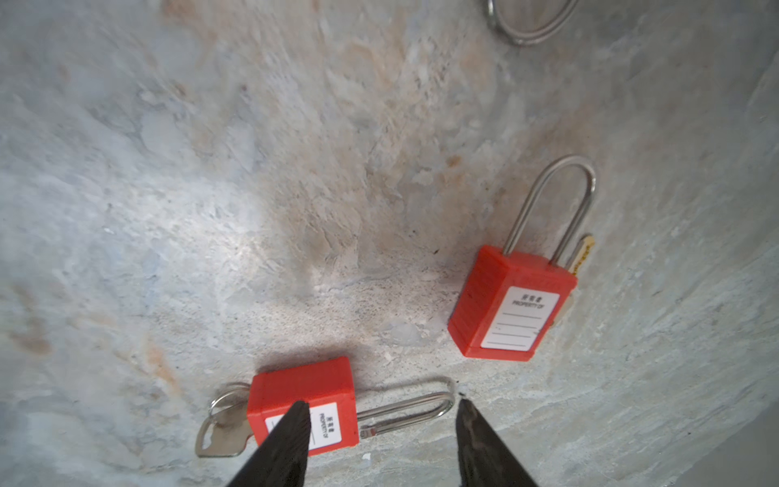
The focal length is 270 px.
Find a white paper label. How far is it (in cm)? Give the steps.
Position in the image: (526, 308)
Opposite edges: (506, 349), (535, 290)
Size in the image = sqrt((535 - 506)**2 + (349 - 290)**2) = 66 px
Real size ~ 3.0 cm
Distance = focal length * real size / size in the image = 270 * 3.0 / 66 = 12.3 cm
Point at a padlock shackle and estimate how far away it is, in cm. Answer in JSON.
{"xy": [574, 159], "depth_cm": 11.4}
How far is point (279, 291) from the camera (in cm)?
11.5
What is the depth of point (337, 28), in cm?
8.1
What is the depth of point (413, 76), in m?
0.090
